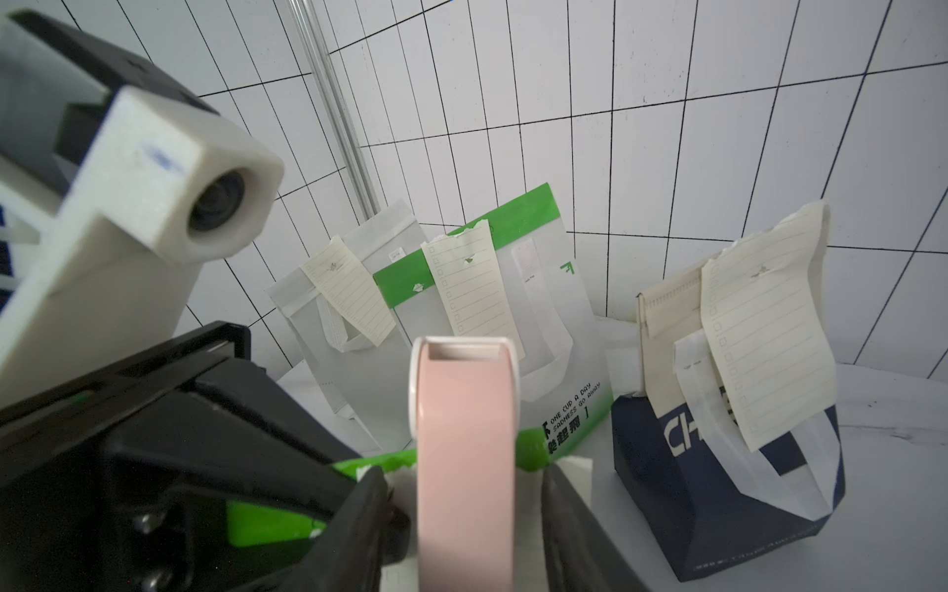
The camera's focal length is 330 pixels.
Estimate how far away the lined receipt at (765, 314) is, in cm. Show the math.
Physical span ≈ 12.7 cm
Edges: (761, 233), (773, 439)
Span in pixels = √((773 − 761)² + (439 − 233)²) = 206 px
Depth = focal length × physical span / span in pixels = 330 × 12.7 / 206 = 20.3 cm
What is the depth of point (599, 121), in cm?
43.4
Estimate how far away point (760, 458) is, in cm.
21.4
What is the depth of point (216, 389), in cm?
10.3
